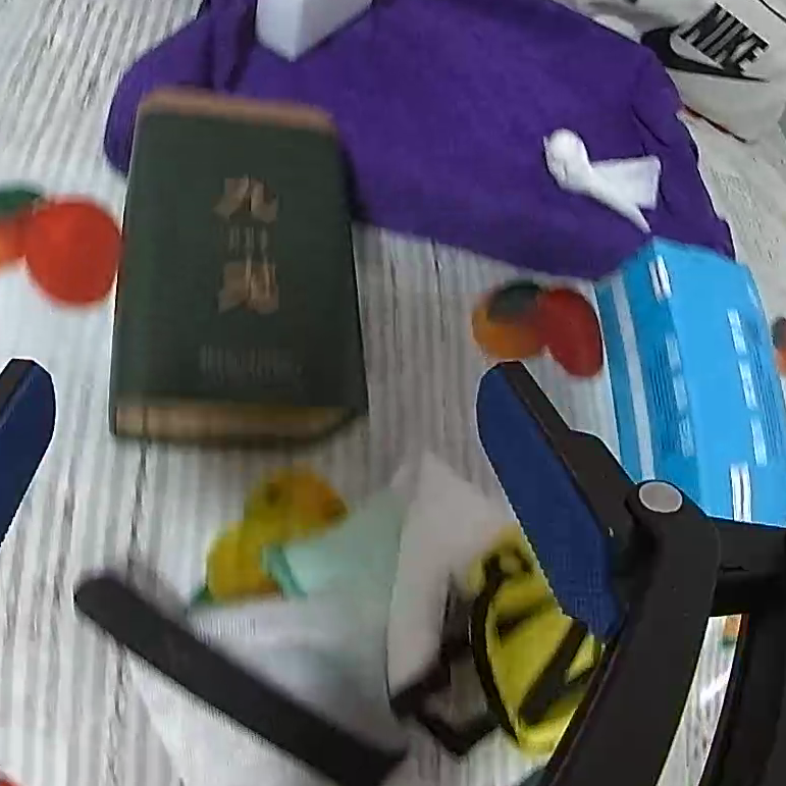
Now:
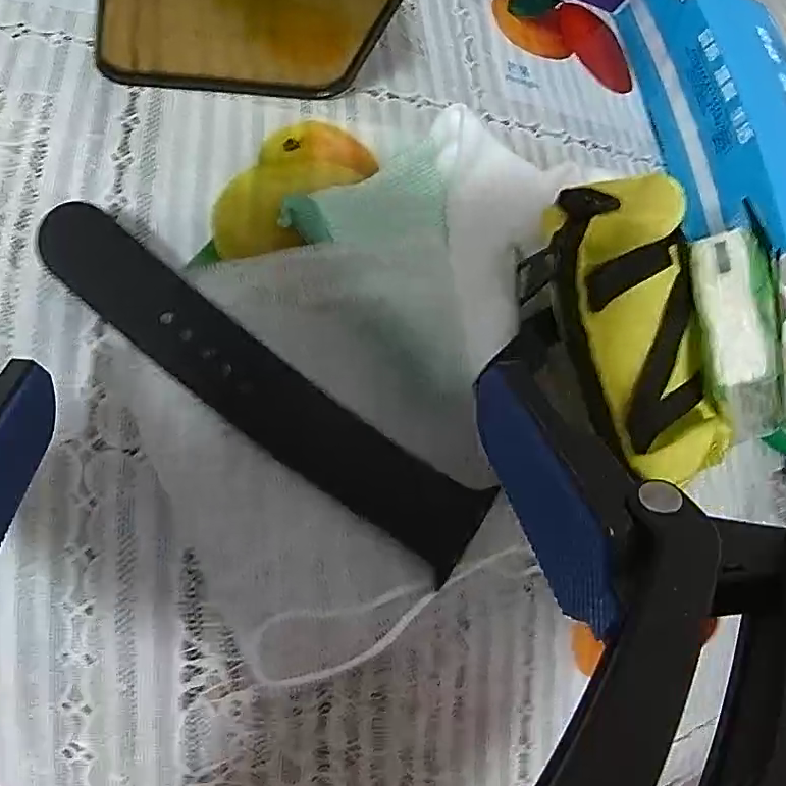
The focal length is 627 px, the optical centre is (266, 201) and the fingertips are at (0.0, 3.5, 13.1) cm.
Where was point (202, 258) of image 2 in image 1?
[198, 599]
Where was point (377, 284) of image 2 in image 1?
[330, 626]
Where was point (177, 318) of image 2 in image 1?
[177, 646]
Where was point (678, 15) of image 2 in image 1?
[650, 313]
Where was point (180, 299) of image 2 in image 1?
[180, 637]
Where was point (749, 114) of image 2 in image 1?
[695, 427]
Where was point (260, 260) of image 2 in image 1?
[242, 605]
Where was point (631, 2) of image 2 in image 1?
[613, 282]
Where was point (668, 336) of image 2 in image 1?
[570, 646]
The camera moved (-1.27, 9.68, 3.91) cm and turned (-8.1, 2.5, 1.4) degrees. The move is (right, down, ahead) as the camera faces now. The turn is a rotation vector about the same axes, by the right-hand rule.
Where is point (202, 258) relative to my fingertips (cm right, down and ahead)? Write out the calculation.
Match in image 1: (198, 599)
Lens distortion: too large to triangulate
Depth by eye ≈ 16.7 cm
Right of the camera = (x − centre x) × depth ÷ focal length = (202 − 266) × 16.7 ÷ 627 = -1.7 cm
Down from the camera = (y − centre y) × depth ÷ focal length = (258 − 201) × 16.7 ÷ 627 = 1.5 cm
Offset = (right, down, depth) − fingertips = (-1.7, 1.5, 16.7) − (0.0, 3.5, 13.1) = (-1.7, -2.0, 3.6) cm
Between the fingers? no
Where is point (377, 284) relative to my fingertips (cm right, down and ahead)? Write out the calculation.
Match in image 1: (330, 626)
Lens distortion: too large to triangulate
Depth by eye ≈ 16.7 cm
Right of the camera = (x − centre x) × depth ÷ focal length = (377 − 266) × 16.7 ÷ 627 = 3.0 cm
Down from the camera = (y − centre y) × depth ÷ focal length = (284 − 201) × 16.7 ÷ 627 = 2.2 cm
Offset = (right, down, depth) − fingertips = (3.0, 2.2, 16.7) − (0.0, 3.5, 13.1) = (3.0, -1.3, 3.6) cm
Between the fingers? no
